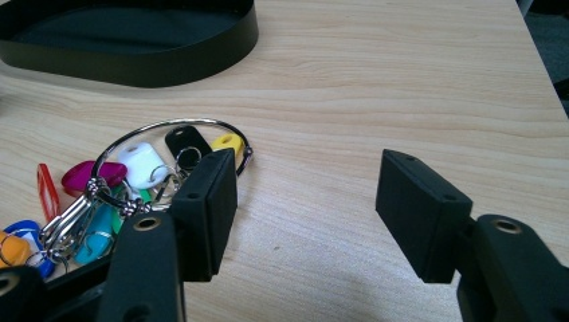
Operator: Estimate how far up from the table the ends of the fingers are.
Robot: About 4.0 centimeters.
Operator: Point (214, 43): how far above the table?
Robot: About 2.5 centimeters.
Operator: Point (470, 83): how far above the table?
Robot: About 0.0 centimeters.
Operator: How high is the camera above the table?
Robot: About 12.8 centimeters.
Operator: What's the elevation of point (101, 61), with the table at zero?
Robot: About 2.1 centimeters.
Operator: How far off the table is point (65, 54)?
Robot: About 2.4 centimeters.
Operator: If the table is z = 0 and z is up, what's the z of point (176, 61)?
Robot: About 2.1 centimeters.
